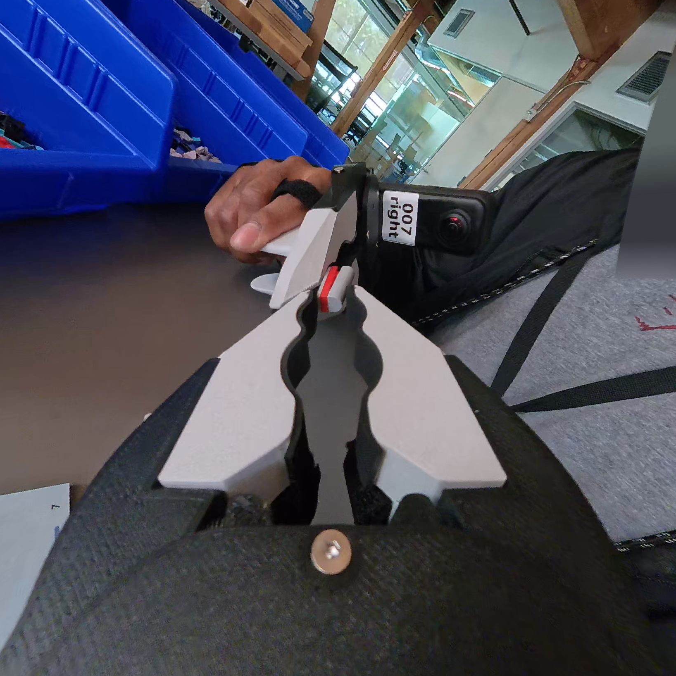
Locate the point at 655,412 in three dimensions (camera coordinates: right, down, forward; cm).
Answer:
(19.9, 4.6, 21.6)

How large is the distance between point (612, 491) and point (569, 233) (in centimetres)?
20.8

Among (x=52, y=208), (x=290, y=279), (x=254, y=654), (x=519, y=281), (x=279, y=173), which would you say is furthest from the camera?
(x=519, y=281)

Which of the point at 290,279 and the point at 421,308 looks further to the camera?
the point at 421,308

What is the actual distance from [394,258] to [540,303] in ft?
0.596

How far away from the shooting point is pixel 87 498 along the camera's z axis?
0.061 m

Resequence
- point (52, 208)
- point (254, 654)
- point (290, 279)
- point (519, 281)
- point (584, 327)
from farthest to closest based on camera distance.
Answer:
point (519, 281) > point (584, 327) > point (52, 208) > point (290, 279) > point (254, 654)

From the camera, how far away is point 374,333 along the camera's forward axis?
104 millimetres

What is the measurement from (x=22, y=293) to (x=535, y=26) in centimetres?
570.5

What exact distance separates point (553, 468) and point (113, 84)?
0.290 m

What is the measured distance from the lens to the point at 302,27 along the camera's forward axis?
3.996 feet

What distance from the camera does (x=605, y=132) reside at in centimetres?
335.2

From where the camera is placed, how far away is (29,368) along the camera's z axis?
0.475ft

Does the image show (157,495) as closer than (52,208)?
Yes

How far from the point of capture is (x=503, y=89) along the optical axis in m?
4.080

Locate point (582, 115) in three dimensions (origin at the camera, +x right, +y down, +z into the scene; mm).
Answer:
(2513, -2302, 3414)

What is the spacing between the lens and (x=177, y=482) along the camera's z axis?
64 mm

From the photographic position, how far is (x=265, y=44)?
1.178 meters

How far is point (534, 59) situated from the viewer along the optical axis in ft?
12.321

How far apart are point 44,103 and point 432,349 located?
0.965 ft

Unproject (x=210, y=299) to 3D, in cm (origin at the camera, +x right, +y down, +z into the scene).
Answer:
(-9.7, -3.0, 25.1)

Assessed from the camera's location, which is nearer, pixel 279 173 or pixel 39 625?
pixel 39 625

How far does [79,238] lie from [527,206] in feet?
1.267
